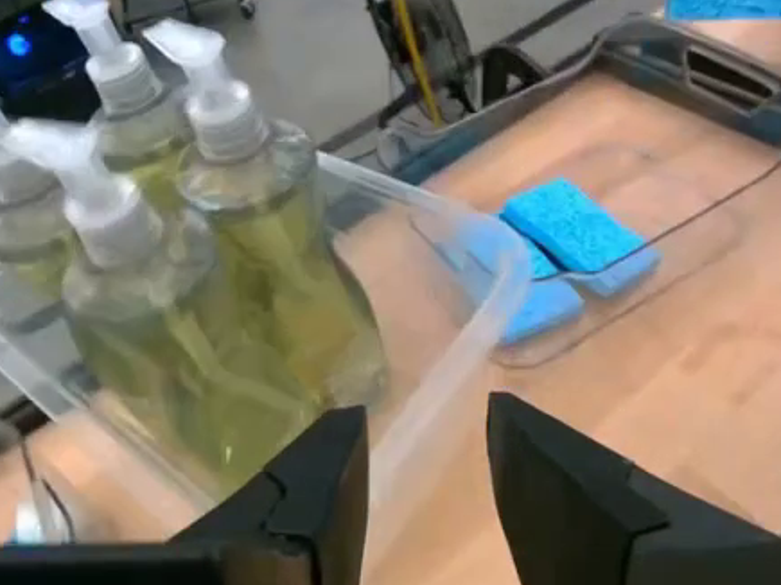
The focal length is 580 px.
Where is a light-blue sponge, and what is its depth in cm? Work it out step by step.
Location: (552, 214)
Endpoints: (527, 190), (636, 281)
Span in the image = √((636 − 527)² + (281 − 190)²) = 142 px
Actual span ≈ 10.7 cm
Depth = focal length × actual span / span in the image = 580 × 10.7 / 142 = 43.7 cm
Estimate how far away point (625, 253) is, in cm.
41.1
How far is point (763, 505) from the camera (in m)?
0.316
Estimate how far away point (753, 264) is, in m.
0.413
